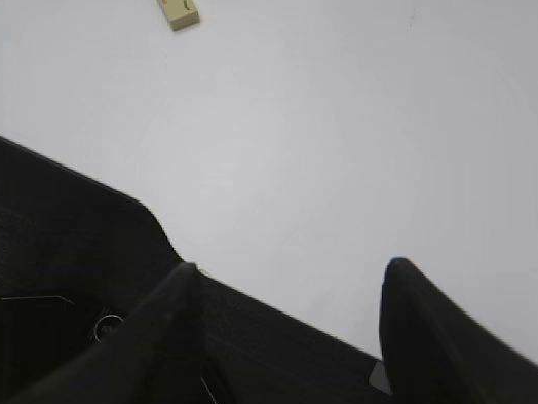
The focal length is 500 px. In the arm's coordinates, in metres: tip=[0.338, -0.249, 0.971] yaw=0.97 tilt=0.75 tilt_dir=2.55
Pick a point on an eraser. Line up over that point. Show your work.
Eraser: at (179, 7)
Where the gripper would land: (292, 354)
Gap right in the picture ~ -0.079 m
Gap up in the picture ~ 0.221 m
Picture right, in the arm's axes = (cos(yaw), sin(yaw)) = (cos(0.97), sin(0.97)) = (0.565, 0.825)
Picture up, in the arm's axes = (-sin(yaw), cos(yaw)) = (-0.825, 0.565)
Move = gap right * picture right + gap up * picture up = -0.079 * (0.565, 0.825) + 0.221 * (-0.825, 0.565) = (-0.227, 0.060) m
New position = tip + move = (0.338, -0.249) + (-0.227, 0.060) = (0.111, -0.189) m
Length of the move = sqrt((-0.227)**2 + 0.060**2) = 0.235 m
Already lined up (within 0.02 m)? 0.235 >= 0.02, so no
